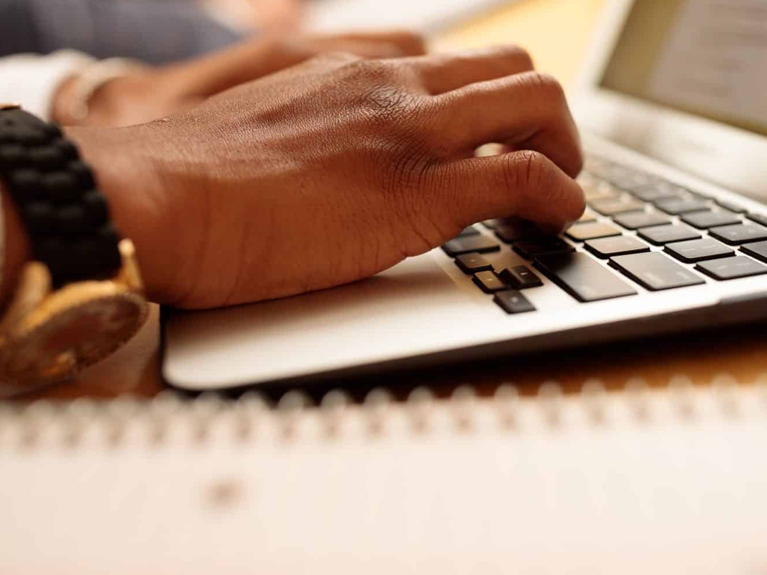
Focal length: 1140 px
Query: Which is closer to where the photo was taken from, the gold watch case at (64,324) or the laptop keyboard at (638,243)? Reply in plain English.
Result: That's the gold watch case.
